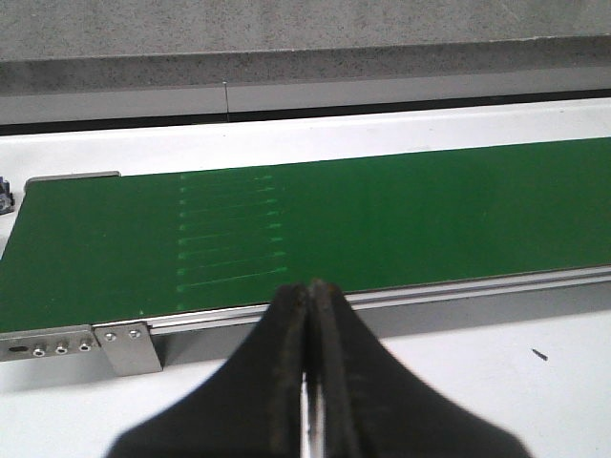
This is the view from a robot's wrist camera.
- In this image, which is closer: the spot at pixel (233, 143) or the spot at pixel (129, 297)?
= spot at pixel (129, 297)
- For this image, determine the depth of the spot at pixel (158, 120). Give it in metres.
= 0.580
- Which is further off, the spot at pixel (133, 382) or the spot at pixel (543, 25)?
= spot at pixel (543, 25)
